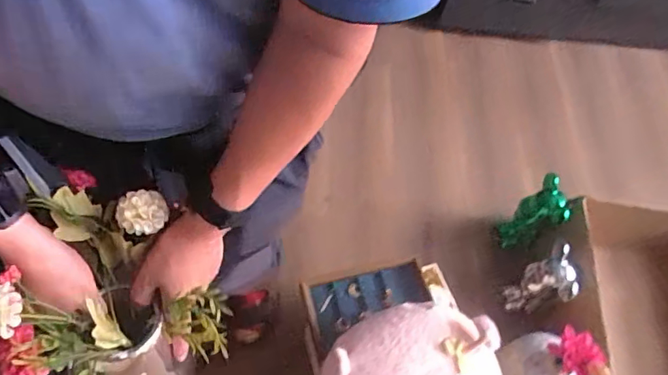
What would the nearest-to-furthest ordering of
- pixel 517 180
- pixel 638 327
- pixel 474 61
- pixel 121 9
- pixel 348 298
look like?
1. pixel 121 9
2. pixel 348 298
3. pixel 638 327
4. pixel 517 180
5. pixel 474 61

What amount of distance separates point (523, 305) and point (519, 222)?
0.231 m

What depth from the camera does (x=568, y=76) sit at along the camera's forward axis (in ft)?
5.275

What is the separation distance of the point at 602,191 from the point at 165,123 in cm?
154.2

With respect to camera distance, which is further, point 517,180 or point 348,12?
point 517,180

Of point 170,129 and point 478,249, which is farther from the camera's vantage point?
point 478,249

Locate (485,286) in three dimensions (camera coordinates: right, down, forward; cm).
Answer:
(42.0, 27.4, 137.4)

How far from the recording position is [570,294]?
109.7cm

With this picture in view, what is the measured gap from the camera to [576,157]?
1.451 meters

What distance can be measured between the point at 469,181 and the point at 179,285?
46.46 inches

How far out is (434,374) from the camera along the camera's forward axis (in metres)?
0.740

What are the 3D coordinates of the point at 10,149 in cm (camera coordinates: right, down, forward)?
(-28.1, -3.3, 43.2)

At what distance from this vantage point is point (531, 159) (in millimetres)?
1517

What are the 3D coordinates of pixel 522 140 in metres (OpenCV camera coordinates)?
(0.590, -0.146, 1.555)

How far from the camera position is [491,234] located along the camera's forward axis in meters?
1.423

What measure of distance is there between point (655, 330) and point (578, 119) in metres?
0.730

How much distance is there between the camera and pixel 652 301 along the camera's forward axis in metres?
1.301

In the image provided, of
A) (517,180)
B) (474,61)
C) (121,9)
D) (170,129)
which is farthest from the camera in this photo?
(474,61)

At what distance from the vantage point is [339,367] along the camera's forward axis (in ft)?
2.436

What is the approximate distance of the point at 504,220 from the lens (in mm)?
1420

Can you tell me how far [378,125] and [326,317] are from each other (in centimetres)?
79.5

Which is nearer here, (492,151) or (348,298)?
(348,298)

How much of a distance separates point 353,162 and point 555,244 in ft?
2.084
